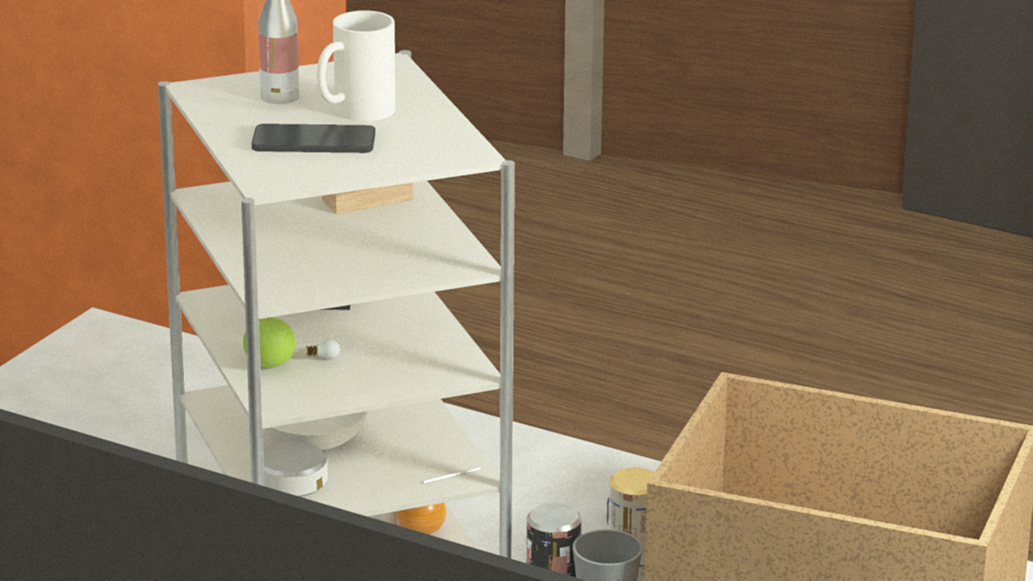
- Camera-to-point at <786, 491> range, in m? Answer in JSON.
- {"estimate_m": 3.78}
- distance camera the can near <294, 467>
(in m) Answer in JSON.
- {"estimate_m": 3.60}
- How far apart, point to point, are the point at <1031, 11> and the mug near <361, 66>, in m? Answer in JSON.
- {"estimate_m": 3.06}
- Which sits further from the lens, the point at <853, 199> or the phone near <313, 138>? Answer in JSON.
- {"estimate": "point at <853, 199>"}
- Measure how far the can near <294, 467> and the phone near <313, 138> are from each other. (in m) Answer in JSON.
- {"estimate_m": 0.40}
